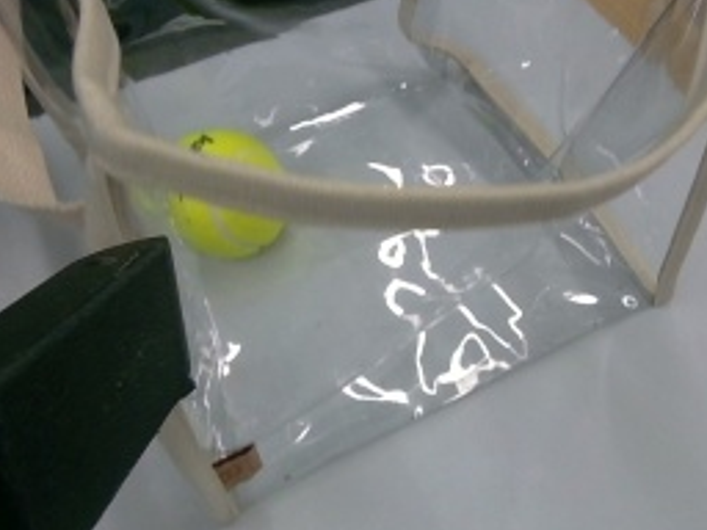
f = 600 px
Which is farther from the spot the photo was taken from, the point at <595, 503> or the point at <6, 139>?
The point at <595, 503>, by depth.

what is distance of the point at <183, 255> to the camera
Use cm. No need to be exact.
The point at <183, 255> sits about 35 cm away.

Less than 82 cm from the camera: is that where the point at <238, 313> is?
yep

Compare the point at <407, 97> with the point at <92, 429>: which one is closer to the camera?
The point at <92, 429> is closer.

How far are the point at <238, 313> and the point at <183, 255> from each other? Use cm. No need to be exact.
I'd say 5 cm.

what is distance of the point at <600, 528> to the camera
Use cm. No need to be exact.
Approximately 25 cm.

